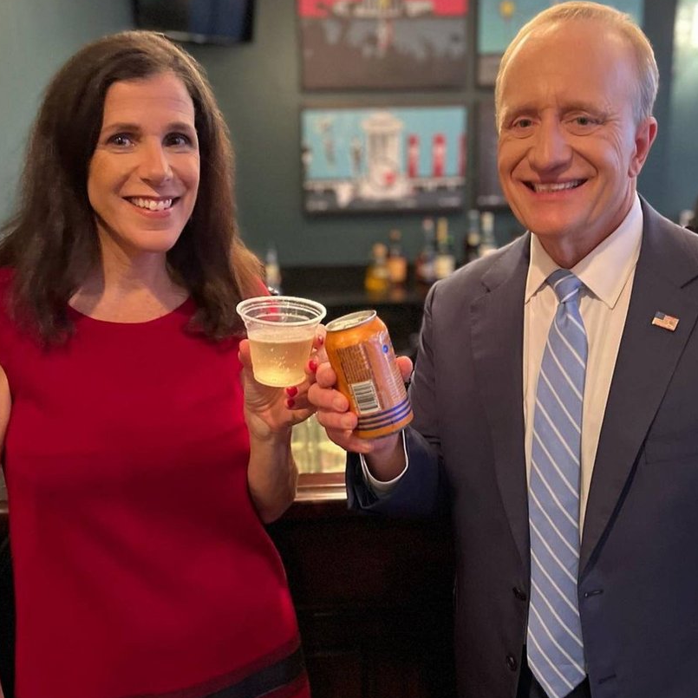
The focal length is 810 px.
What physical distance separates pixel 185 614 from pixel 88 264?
0.61 meters

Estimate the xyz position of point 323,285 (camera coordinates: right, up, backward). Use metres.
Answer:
(-0.16, 0.39, -5.05)

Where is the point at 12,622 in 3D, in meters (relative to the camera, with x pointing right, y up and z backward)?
(-0.68, -0.56, -1.63)

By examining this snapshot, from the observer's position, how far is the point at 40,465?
4.07 feet

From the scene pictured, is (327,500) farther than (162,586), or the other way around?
(327,500)

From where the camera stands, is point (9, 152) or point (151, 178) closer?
point (151, 178)

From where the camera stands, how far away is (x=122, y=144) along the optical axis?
4.30ft

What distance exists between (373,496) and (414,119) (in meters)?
3.90

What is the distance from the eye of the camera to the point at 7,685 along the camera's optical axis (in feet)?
5.34

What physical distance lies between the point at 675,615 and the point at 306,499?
0.72m

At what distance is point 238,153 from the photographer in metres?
4.83

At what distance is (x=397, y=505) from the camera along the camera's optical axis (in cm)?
128

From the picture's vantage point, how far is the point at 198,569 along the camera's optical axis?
1.34 meters

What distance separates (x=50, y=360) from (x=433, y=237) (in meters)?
3.91

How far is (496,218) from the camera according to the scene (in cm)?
507

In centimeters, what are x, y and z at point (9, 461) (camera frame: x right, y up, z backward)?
(-53, -18, -126)

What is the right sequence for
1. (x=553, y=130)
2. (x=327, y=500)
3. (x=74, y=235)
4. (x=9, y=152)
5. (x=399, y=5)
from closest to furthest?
(x=553, y=130)
(x=74, y=235)
(x=327, y=500)
(x=9, y=152)
(x=399, y=5)

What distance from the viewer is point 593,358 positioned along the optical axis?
3.97ft

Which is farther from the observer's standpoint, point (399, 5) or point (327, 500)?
point (399, 5)

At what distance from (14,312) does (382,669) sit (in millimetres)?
1098

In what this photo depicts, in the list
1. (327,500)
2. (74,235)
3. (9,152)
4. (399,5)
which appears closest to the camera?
(74,235)

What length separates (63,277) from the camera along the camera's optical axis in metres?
1.32

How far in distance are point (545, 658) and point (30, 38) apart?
95.3 inches
